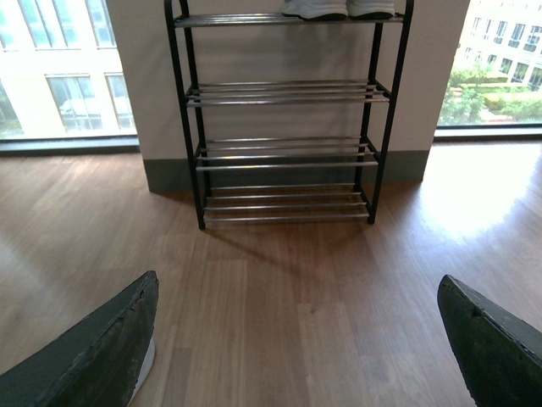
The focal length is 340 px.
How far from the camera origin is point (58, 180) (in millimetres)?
1223

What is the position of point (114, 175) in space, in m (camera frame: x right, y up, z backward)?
(-0.586, 0.121, -1.257)

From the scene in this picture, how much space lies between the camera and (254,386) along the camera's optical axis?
23.14 inches

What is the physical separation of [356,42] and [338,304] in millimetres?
696

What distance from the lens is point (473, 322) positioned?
3.26 inches

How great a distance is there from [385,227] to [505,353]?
92.8 centimetres

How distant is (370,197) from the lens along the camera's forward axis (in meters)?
1.112

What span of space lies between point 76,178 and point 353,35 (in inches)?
41.53

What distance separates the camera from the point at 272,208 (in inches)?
41.26

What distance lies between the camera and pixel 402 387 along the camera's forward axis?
57.9 centimetres

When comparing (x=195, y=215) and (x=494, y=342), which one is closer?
(x=494, y=342)

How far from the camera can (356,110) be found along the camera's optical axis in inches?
41.21

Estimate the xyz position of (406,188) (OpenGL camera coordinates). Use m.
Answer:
(0.462, 0.065, -1.154)

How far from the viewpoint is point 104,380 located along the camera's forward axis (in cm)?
7.2

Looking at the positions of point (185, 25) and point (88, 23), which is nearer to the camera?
point (185, 25)

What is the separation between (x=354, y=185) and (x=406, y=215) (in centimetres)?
22.6

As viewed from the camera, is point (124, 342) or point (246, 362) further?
point (246, 362)

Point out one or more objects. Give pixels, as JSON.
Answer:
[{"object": "shoe rack", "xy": [286, 153]}]
